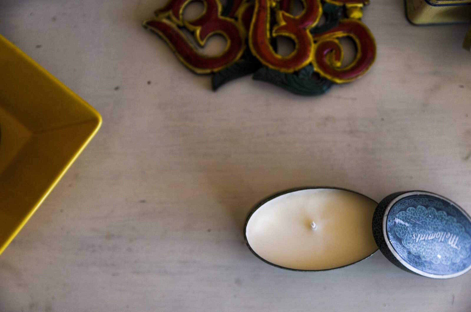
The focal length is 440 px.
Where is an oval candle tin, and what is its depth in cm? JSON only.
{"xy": [312, 228], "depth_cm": 31.5}
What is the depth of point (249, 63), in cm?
35.1
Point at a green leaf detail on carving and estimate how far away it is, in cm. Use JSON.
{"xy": [295, 80], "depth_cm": 34.5}
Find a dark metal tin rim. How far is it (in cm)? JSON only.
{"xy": [283, 193], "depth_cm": 31.1}
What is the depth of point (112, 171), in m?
0.347
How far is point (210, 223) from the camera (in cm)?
33.7
